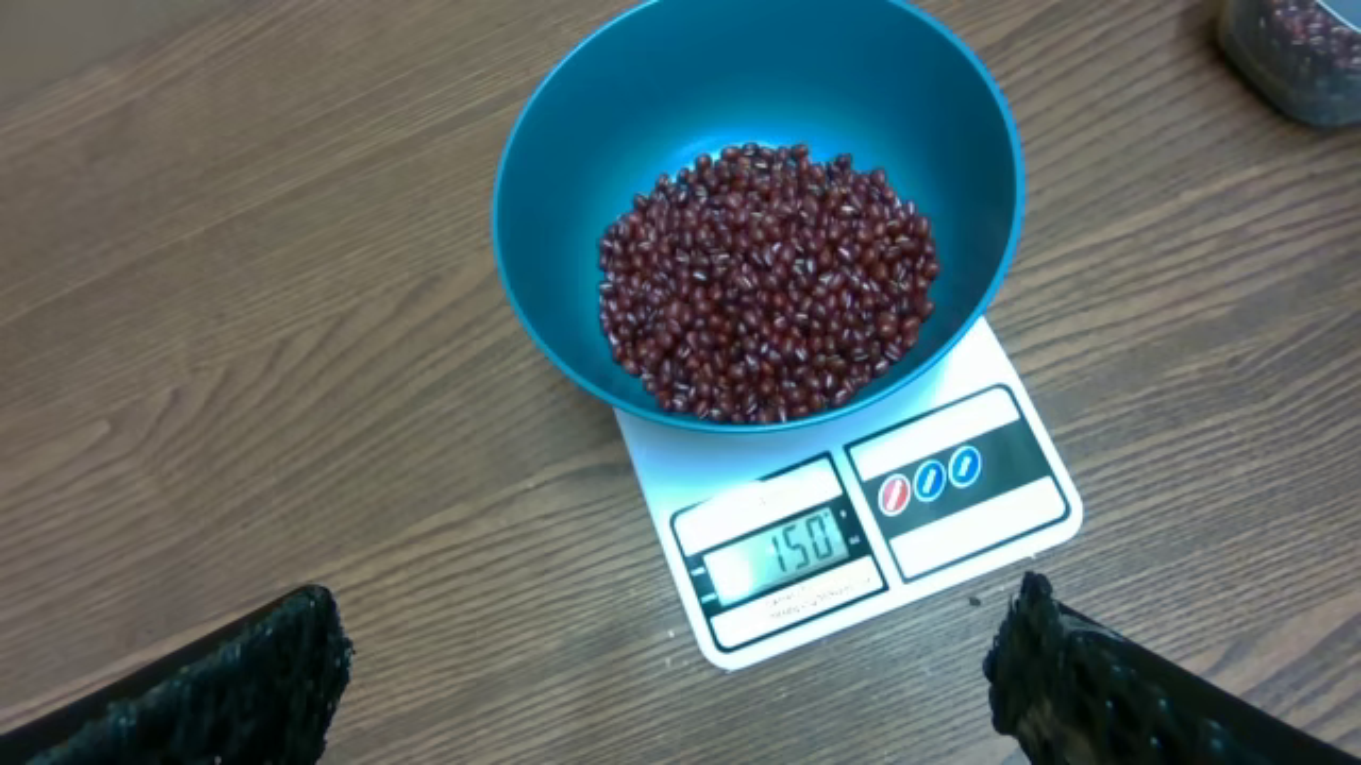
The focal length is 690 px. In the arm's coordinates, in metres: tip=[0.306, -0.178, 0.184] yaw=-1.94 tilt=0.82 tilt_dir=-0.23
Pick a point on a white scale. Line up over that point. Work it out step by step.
White scale: pixel (830, 519)
Where the gripper would land: (745, 637)
Offset right in the image ≈ 0.034 m
Offset up in the image ≈ 0.042 m
Image right, in the arm's axes = (cos(yaw), sin(yaw)) = (cos(-1.94), sin(-1.94)) = (-0.361, -0.933)
Image up, in the arm's axes = (-sin(yaw), cos(yaw)) = (0.933, -0.361)
Move = offset right * image right + offset up * image up = 0.034 * (-0.361, -0.933) + 0.042 * (0.933, -0.361) = (0.027, -0.047) m
Goal = tip + move = (0.306, -0.178) + (0.027, -0.047) = (0.333, -0.225) m
Distance to move = sqrt(0.027^2 + (-0.047)^2) = 0.054 m
Lined up before moving (within 0.02 m)? 0.054 >= 0.02, so no
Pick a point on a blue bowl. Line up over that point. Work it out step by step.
Blue bowl: pixel (843, 75)
Where the gripper would land: (745, 637)
Offset right in the image ≈ 0.046 m
Offset up in the image ≈ 0.201 m
Image right, in the arm's axes = (cos(yaw), sin(yaw)) = (cos(-1.94), sin(-1.94)) = (-0.361, -0.933)
Image up, in the arm's axes = (-sin(yaw), cos(yaw)) = (0.933, -0.361)
Move = offset right * image right + offset up * image up = 0.046 * (-0.361, -0.933) + 0.201 * (0.933, -0.361) = (0.171, -0.115) m
Goal = tip + move = (0.306, -0.178) + (0.171, -0.115) = (0.477, -0.293) m
Distance to move = sqrt(0.171^2 + (-0.115)^2) = 0.206 m
Lined up before moving (within 0.02 m)? 0.206 >= 0.02, so no
